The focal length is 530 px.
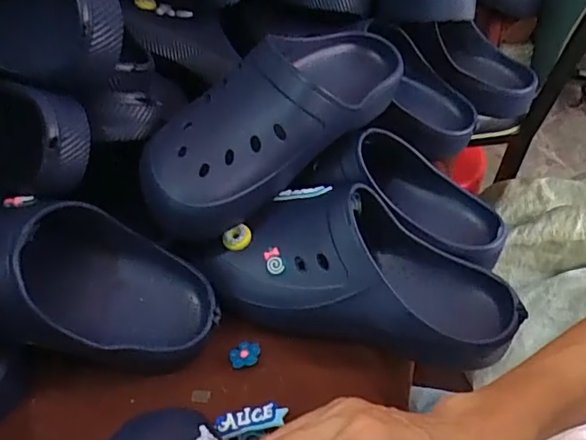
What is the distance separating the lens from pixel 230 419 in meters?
0.40

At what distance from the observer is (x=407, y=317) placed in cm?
41.9

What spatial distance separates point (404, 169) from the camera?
0.54m

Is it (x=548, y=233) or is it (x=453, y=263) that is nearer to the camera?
(x=453, y=263)

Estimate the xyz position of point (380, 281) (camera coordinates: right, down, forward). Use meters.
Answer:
(0.068, 0.048, 0.414)

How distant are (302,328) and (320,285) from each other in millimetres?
45

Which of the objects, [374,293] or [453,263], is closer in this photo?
[374,293]

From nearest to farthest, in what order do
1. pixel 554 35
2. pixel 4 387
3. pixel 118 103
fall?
pixel 4 387 < pixel 118 103 < pixel 554 35

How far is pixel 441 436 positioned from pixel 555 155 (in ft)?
5.52

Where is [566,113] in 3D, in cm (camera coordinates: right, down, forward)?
(91.5, -35.7, 177.6)

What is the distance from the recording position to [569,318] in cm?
79.7

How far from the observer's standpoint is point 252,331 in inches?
17.77

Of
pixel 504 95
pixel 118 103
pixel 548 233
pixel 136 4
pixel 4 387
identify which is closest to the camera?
pixel 4 387

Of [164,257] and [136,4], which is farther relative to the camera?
[136,4]

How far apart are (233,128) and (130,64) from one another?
0.11 m

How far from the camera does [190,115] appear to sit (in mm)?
447

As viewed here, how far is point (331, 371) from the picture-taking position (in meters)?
0.44

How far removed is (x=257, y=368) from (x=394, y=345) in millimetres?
113

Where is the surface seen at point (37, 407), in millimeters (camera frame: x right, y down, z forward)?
(-192, 141, 399)

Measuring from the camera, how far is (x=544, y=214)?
0.84 meters

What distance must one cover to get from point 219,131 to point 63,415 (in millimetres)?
246

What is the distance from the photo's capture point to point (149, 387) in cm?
42.0

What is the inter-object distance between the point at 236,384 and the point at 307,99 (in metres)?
0.23
